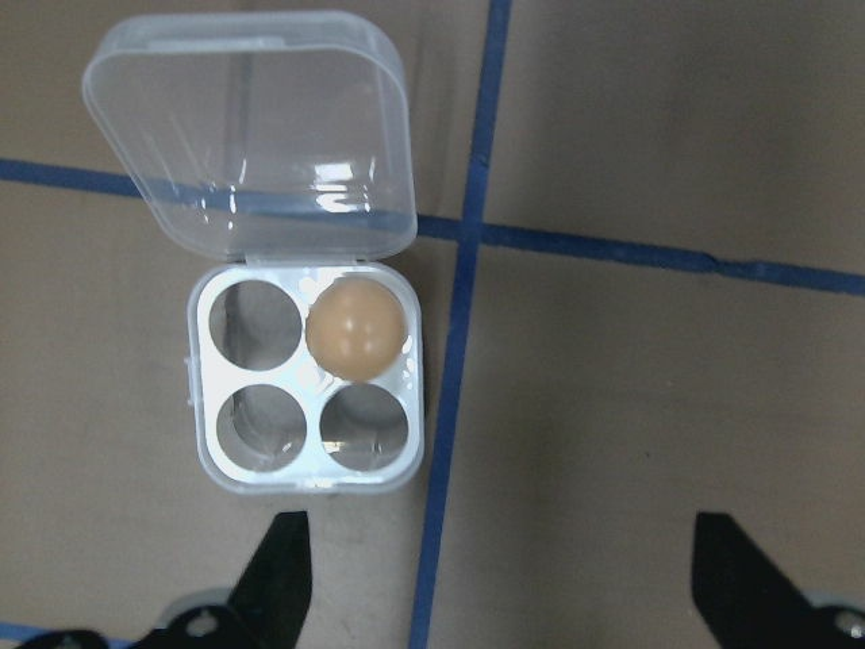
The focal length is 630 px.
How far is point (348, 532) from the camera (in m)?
0.32
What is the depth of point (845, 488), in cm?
31.5
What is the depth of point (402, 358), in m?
0.28
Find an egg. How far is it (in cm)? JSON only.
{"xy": [358, 329], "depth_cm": 24.8}
